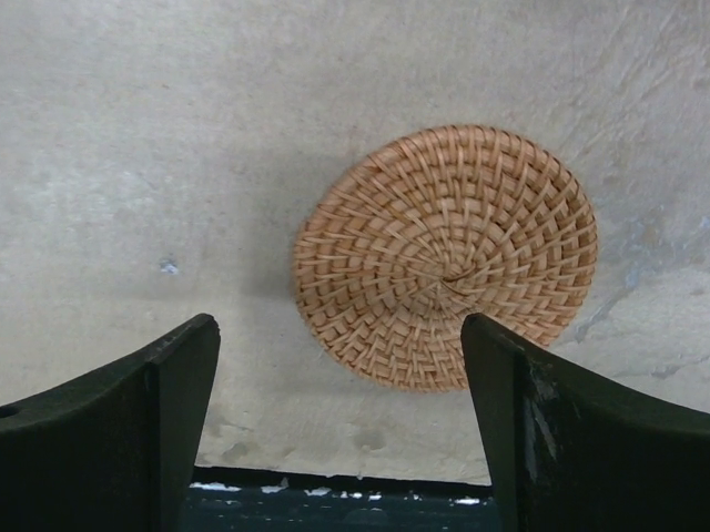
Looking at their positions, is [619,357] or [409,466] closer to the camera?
[619,357]

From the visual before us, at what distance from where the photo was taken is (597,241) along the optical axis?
0.16 metres

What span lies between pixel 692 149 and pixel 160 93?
159 millimetres

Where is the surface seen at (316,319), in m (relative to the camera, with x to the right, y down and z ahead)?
(-0.014, 0.019, 0.170)

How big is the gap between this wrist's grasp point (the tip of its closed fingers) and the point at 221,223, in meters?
0.05

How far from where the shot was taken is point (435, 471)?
0.696 ft

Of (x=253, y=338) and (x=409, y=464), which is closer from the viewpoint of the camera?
(x=253, y=338)

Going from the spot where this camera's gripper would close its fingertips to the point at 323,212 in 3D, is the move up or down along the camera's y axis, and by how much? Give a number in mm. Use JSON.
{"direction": "up", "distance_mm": 35}

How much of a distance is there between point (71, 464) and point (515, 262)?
0.14m

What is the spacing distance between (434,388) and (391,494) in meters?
0.07

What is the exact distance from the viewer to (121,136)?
140mm

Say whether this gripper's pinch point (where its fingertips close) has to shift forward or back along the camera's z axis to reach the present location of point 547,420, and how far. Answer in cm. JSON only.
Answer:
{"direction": "back", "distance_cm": 6.0}

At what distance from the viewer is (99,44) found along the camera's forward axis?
129mm

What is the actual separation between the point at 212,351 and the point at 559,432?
9.7 centimetres

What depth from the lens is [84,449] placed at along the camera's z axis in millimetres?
72

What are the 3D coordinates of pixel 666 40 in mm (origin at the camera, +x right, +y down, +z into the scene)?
(86, -62, 134)

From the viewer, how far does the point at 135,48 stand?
130mm

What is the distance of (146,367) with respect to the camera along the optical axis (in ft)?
0.32

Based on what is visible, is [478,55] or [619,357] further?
[619,357]

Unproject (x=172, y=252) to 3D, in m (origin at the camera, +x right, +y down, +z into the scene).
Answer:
(-0.060, -0.005, 0.158)

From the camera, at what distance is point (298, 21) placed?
12.8 centimetres

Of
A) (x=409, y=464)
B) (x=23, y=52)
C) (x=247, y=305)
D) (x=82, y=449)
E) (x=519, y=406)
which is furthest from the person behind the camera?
(x=409, y=464)

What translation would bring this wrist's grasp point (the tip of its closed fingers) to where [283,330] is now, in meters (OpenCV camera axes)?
(-0.021, 0.006, 0.025)

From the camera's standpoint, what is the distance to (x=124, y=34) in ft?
0.42

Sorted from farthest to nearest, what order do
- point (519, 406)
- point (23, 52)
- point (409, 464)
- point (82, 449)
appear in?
point (409, 464) > point (23, 52) > point (519, 406) > point (82, 449)

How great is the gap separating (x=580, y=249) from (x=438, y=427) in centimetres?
9.2

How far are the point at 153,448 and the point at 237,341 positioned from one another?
0.260ft
